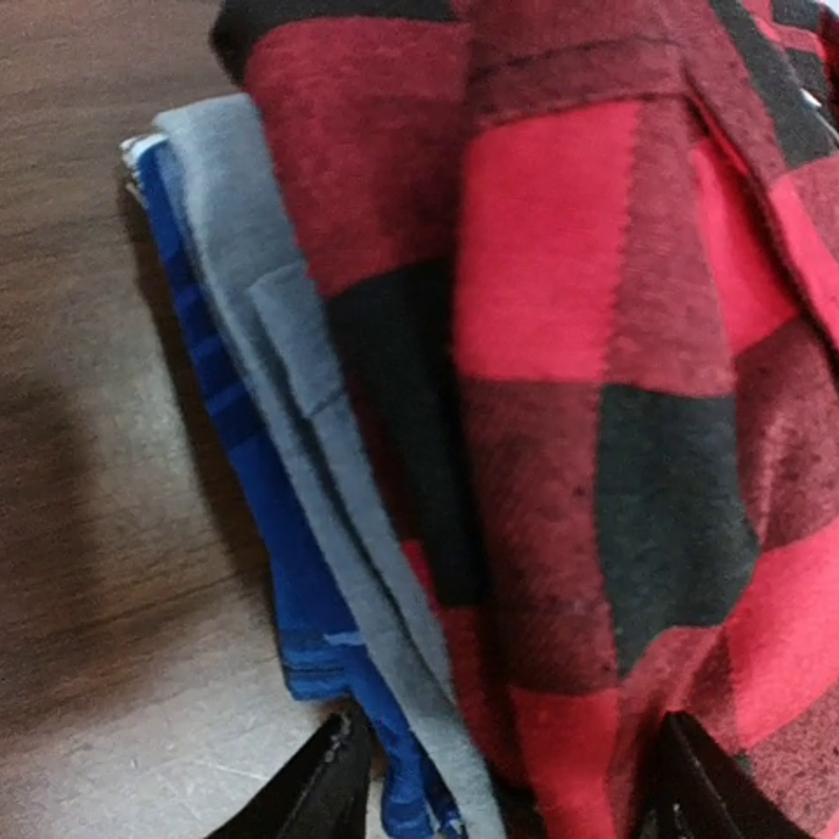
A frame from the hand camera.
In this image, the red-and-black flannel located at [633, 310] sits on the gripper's right.
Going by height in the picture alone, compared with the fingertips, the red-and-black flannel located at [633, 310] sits higher.
